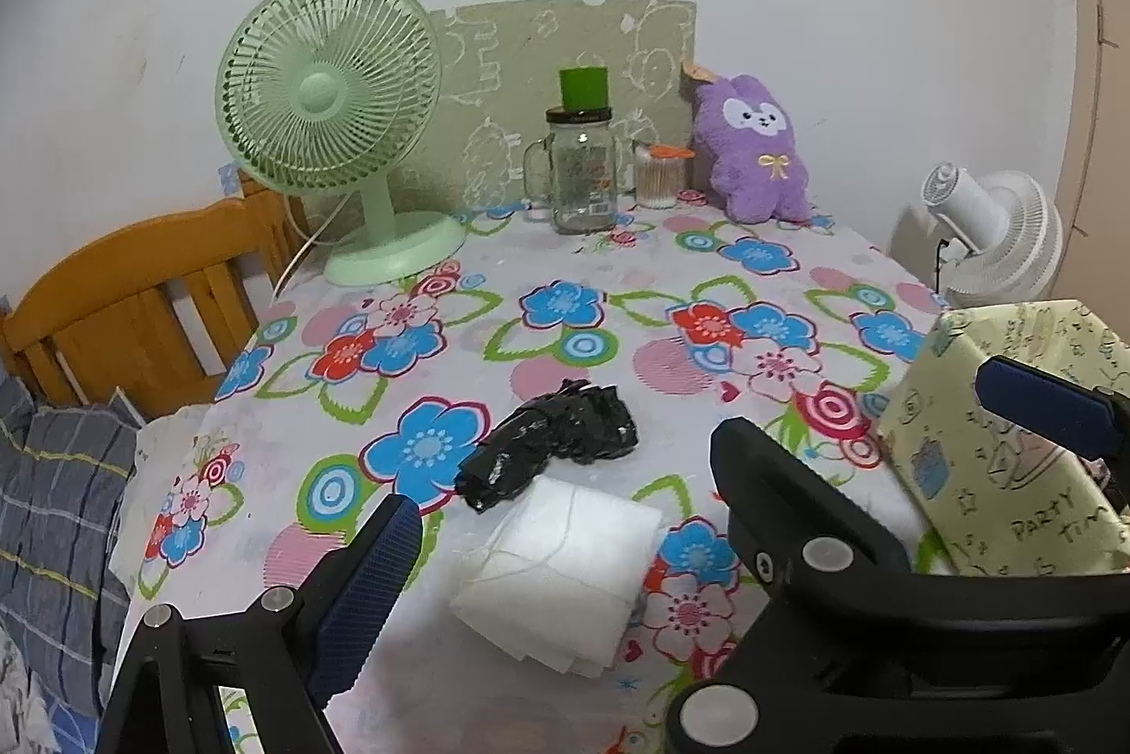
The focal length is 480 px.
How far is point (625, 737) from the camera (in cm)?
14.8
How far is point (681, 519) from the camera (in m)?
0.233
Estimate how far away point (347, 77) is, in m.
0.302
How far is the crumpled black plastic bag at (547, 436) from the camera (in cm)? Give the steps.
Physical size ≈ 10.0 cm
Edge pixels: (457, 473), (626, 405)
Apparent size = √((626 − 457)² + (473 − 405)²) = 182 px
Distance from the camera = focal length × physical size ÷ apparent size = 480 × 10.0 ÷ 182 = 26.4 cm
